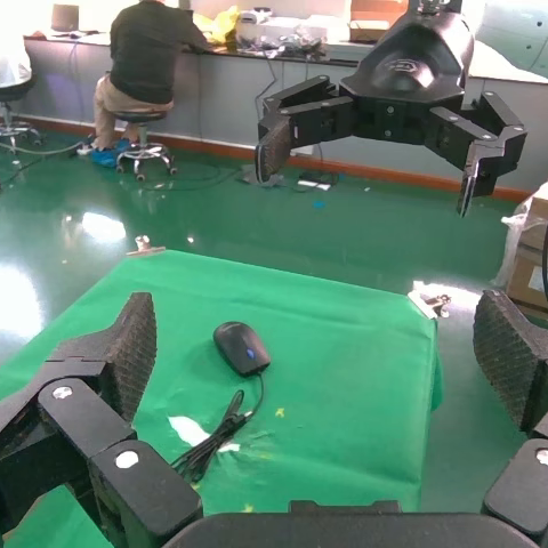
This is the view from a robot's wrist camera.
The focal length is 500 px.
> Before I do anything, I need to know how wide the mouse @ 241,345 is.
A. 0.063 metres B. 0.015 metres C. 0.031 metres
A.
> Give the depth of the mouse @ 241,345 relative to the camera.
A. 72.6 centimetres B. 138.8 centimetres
A.
